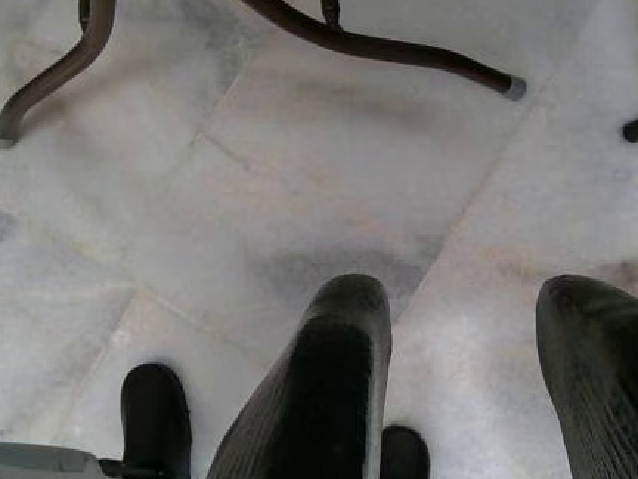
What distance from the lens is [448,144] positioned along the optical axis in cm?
68.7

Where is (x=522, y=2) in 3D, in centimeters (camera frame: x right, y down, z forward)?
(24.9, -29.0, 71.3)

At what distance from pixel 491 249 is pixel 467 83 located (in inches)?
7.96

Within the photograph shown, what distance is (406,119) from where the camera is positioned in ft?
2.297

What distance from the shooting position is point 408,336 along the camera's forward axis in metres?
0.649

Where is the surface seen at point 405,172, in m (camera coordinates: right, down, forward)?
(0.101, -0.077, 0.687)

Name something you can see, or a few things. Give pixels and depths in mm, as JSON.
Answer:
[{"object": "floor", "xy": [395, 160], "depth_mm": 692}]

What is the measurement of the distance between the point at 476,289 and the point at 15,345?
529mm

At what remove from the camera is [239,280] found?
0.688 meters

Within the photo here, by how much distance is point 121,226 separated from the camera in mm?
724

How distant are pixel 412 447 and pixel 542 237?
0.889 feet

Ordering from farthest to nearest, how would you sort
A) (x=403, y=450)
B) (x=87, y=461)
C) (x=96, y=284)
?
(x=96, y=284) → (x=403, y=450) → (x=87, y=461)

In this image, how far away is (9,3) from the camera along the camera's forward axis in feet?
2.676

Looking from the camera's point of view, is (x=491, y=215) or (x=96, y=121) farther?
(x=96, y=121)

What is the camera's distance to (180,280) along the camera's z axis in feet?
2.291

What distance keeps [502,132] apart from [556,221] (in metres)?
0.121

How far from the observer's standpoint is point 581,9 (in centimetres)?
70.0

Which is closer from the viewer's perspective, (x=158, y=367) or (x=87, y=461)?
(x=87, y=461)
